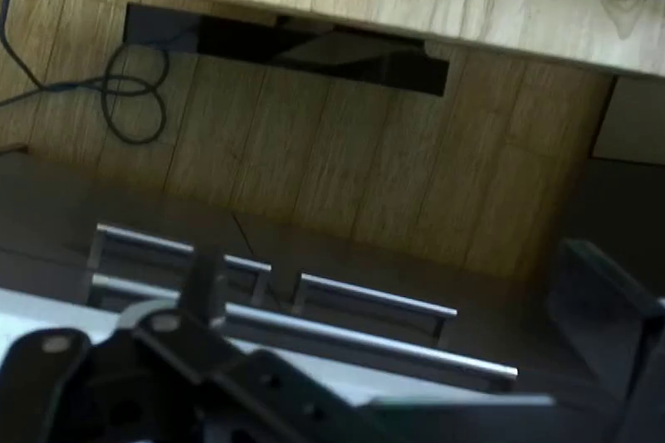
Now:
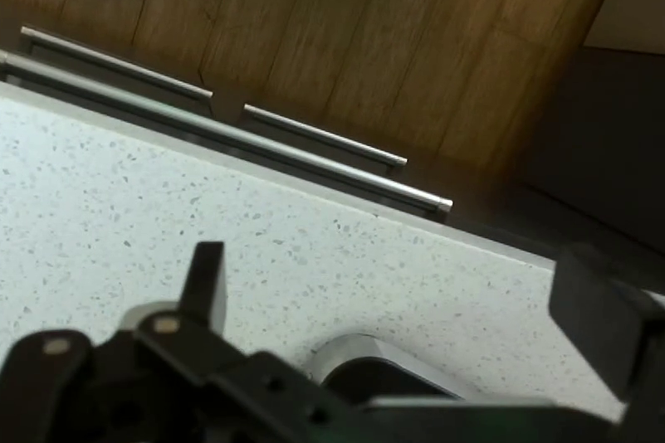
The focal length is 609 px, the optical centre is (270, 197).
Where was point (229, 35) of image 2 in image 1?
[255, 171]
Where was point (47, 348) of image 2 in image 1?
on the gripper
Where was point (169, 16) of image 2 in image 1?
[198, 159]
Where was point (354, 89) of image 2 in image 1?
[377, 211]
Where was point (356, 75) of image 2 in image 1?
[378, 199]
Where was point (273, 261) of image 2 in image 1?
out of view
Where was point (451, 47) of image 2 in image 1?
[465, 165]
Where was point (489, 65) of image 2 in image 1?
[504, 179]
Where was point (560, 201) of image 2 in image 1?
hidden
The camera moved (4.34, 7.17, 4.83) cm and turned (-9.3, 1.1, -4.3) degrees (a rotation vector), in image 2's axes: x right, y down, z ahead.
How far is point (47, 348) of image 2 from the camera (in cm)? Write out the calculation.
Match in image 1: it moves with the camera, so can't triangulate
Estimated depth ≈ 10.5 cm
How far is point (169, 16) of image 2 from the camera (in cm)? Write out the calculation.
Match in image 1: (198, 159)
Lens distortion: small
Corrected for the turn = (198, 159) rotated by (9.3, -1.1, 4.3) degrees = (191, 52)
Parallax in y = 52 − 16 = 36 px
Pixels from centre = 52 − 197 = -145 px
Depth = (focal length × move down − pixels from centre × move ahead) / parallax = (609 × 7.17 − (-145) × 4.83) / 36 = (4366.53 − (-700.35)) / 36 = 5066.88 / 36 = 140.7 cm
